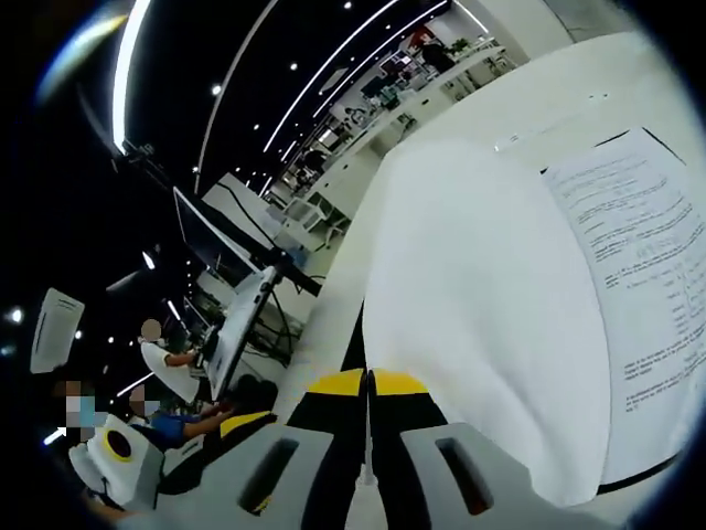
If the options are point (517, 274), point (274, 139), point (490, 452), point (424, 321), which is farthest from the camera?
point (274, 139)

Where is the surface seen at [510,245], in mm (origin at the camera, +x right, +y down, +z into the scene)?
(142, -25, 192)

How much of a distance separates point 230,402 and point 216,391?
4.205 feet

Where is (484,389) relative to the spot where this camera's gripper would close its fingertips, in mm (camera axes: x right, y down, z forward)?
(84, 24, 11)

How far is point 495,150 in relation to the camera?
12.10 inches

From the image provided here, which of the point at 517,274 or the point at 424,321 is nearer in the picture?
the point at 517,274

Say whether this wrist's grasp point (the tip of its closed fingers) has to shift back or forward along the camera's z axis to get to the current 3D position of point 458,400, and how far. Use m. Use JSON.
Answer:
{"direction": "forward", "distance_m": 0.022}

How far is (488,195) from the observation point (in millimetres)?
262

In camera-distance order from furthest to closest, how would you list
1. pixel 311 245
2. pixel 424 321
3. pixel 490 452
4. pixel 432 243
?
pixel 311 245 → pixel 432 243 → pixel 424 321 → pixel 490 452

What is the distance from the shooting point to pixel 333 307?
426mm

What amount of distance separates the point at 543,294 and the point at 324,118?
6.315 metres

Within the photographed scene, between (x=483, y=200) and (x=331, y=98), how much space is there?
252.14 inches

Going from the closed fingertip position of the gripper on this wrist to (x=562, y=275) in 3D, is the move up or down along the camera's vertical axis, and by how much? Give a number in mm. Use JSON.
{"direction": "up", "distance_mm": 58}

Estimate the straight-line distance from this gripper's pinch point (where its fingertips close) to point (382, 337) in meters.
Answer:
0.146

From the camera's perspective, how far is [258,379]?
4.375 feet

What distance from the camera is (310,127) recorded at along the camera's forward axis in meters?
5.053

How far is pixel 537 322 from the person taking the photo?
131 millimetres

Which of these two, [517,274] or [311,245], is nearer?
[517,274]

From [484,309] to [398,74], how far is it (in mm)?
5052

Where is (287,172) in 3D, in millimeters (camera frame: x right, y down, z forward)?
(-1866, -2441, 5214)

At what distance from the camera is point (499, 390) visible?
12.6 centimetres

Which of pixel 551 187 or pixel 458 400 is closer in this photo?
pixel 458 400

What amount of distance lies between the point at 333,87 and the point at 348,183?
4.454 metres

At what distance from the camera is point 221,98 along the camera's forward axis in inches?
75.93

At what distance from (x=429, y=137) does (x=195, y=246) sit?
75.6 cm

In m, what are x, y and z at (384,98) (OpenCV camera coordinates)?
(0.498, -3.919, 4.233)

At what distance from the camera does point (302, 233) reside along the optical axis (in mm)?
3413
